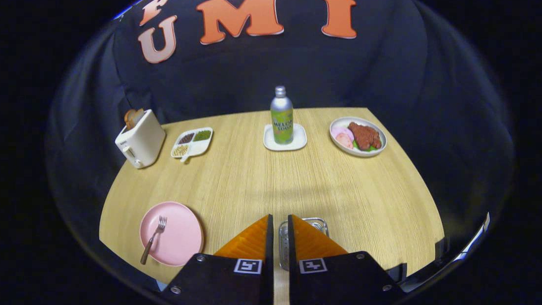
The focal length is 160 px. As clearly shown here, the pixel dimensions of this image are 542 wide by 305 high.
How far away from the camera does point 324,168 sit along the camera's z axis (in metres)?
0.405

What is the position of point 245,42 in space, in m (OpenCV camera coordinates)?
(-0.109, -0.500, 0.491)

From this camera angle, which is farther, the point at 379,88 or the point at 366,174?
the point at 379,88

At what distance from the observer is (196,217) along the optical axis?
32.8cm

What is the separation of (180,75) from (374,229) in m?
0.965

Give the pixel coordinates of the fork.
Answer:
[154,239]

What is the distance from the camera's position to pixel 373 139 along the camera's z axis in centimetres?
43.8

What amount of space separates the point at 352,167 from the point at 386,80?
1.864 feet

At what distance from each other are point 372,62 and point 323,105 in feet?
1.141

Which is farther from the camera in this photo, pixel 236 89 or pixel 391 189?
pixel 236 89

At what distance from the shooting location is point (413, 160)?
2.201 ft

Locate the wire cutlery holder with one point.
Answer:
(284, 238)

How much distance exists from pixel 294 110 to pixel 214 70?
41.4cm

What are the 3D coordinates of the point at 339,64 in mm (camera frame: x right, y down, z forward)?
(280, -429, 539)

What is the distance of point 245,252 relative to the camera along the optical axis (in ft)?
0.263

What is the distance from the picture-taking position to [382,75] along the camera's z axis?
1.747 feet

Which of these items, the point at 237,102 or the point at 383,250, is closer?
the point at 383,250

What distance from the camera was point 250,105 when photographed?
73.8 cm

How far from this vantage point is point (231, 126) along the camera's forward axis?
61.8 cm

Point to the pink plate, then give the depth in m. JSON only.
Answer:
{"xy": [177, 239], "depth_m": 0.274}
